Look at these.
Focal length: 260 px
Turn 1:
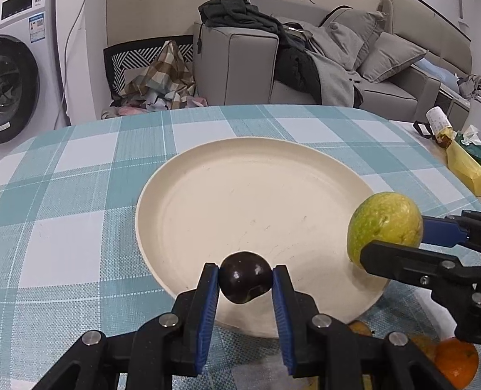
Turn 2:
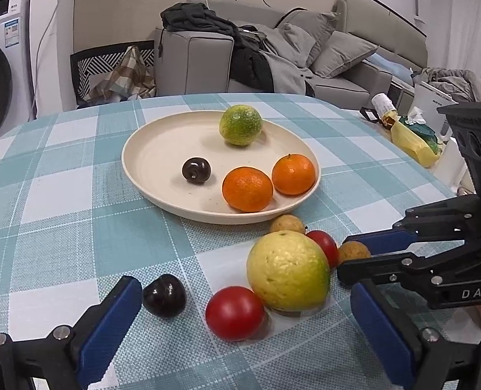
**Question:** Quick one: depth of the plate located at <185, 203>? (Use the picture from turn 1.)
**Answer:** Approximately 20.3 cm.

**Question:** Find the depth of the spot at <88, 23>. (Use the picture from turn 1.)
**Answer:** Looks like 68.0 cm.

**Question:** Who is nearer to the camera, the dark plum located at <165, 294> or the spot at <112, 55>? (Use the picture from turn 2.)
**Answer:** The dark plum located at <165, 294>.

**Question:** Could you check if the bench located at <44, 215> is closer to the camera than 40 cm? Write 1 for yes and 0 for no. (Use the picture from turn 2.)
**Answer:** 1

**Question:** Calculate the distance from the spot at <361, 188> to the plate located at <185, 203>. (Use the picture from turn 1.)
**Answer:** Roughly 15.6 cm in a straight line.

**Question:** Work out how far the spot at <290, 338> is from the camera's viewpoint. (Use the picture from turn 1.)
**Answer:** Approximately 6.9 cm.

